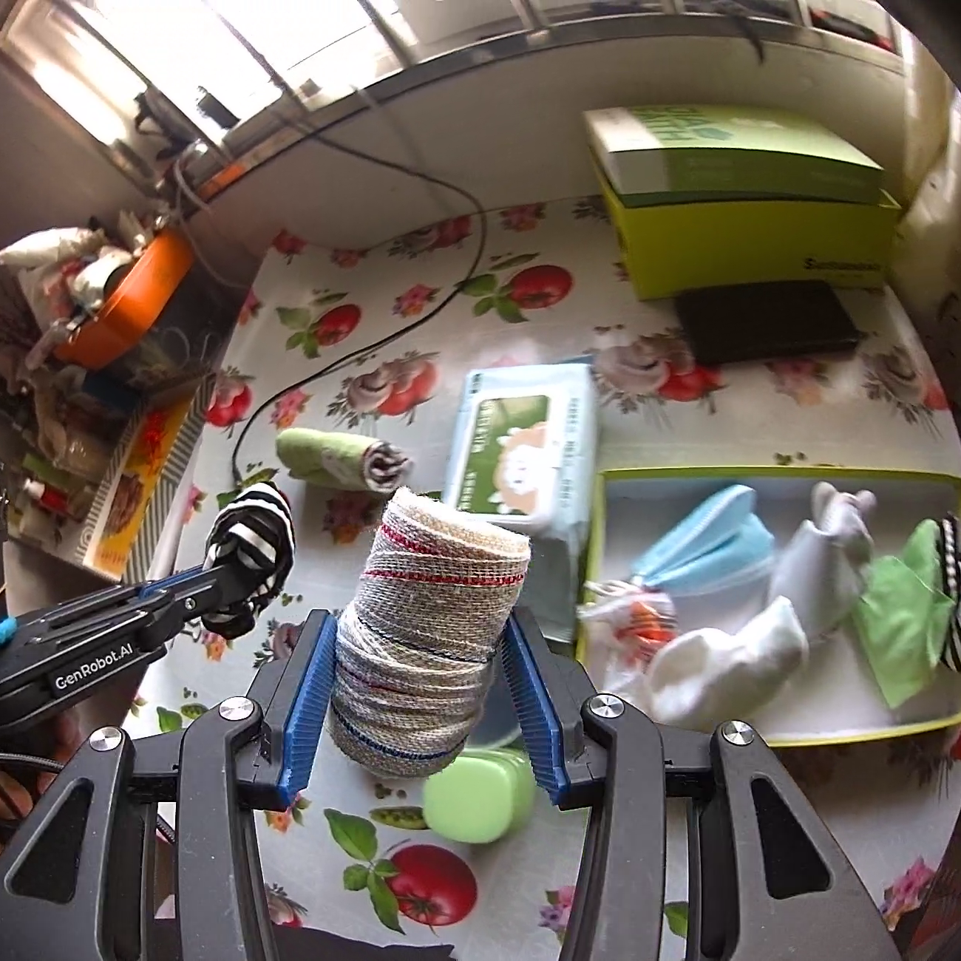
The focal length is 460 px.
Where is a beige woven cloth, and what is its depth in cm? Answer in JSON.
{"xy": [443, 575], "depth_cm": 10.1}
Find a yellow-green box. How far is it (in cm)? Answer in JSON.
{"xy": [677, 248], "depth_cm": 27.2}
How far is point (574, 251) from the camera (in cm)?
39.1
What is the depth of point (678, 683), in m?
0.181
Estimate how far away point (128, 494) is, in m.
0.629
